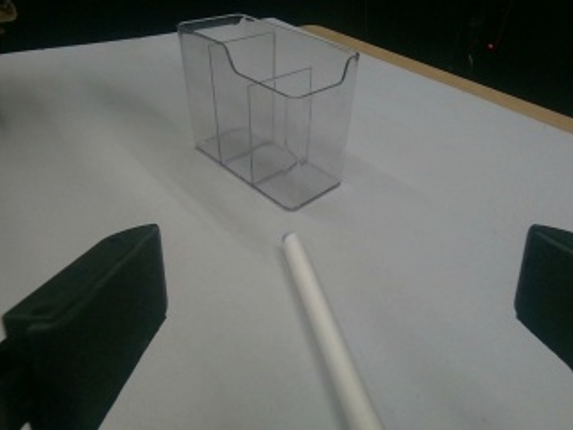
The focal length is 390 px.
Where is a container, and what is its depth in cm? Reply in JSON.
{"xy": [248, 124], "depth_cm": 26.8}
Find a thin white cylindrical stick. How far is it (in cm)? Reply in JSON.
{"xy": [359, 411], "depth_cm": 16.7}
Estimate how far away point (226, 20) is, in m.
0.306
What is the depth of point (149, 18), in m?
0.760
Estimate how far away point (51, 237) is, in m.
0.249
